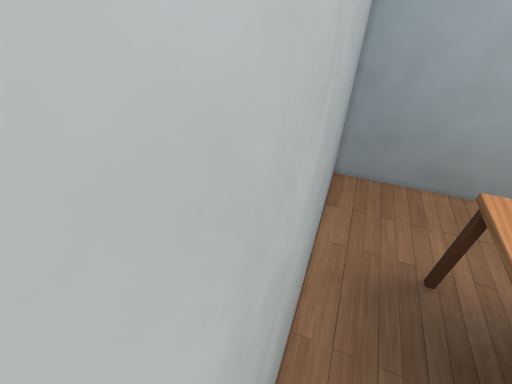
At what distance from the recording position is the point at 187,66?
0.087 metres

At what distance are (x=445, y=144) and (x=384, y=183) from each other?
0.610 m

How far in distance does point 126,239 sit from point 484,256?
2.531 m

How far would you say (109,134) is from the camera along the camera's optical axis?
0.064 metres

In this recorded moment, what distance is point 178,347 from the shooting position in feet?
0.430

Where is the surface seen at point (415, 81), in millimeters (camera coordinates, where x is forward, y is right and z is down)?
(1946, 1261, -873)

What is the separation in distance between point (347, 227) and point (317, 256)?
1.391 ft

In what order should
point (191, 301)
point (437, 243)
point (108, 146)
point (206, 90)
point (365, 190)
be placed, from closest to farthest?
1. point (108, 146)
2. point (206, 90)
3. point (191, 301)
4. point (437, 243)
5. point (365, 190)

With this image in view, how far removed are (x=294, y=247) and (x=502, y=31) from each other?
2.182m

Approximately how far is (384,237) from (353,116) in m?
1.113

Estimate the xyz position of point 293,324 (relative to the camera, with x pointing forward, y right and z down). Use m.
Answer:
(1.487, 0.227, 0.800)

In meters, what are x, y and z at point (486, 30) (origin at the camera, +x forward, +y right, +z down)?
(1.637, 1.533, -1.074)

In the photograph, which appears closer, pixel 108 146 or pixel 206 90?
pixel 108 146

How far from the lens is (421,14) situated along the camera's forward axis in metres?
1.707

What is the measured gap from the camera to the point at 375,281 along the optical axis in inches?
66.83

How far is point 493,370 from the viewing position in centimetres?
129.7

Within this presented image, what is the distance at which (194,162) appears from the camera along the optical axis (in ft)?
0.344

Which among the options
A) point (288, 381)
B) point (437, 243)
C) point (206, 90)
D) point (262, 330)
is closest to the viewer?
point (206, 90)

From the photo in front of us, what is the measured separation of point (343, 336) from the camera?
143.2 centimetres

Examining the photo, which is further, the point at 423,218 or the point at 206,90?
the point at 423,218

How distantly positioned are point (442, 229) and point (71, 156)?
2577 millimetres

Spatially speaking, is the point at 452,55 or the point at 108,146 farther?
the point at 452,55

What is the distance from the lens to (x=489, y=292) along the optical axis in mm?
1627
